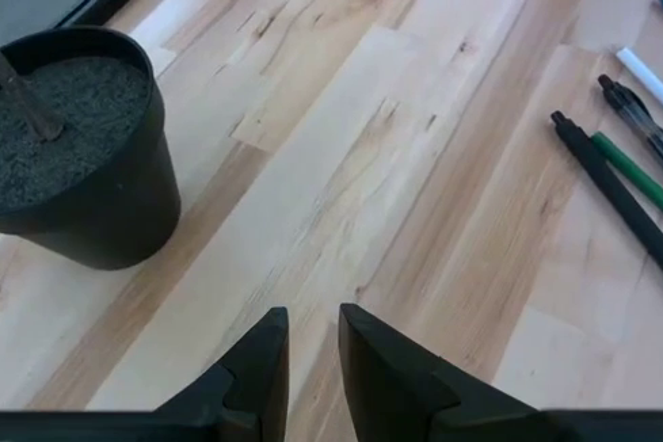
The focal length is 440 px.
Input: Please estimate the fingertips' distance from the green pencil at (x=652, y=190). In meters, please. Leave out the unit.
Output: 0.254
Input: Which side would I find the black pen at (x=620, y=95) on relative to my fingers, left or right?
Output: right
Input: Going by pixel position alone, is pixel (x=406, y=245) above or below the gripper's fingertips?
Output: above
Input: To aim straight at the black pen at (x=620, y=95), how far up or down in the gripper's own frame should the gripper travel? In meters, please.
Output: 0.053 up
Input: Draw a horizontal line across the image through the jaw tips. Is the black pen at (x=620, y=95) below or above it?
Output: above
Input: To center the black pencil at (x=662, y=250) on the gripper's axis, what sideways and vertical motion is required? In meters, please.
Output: 0.197 right and 0.024 down
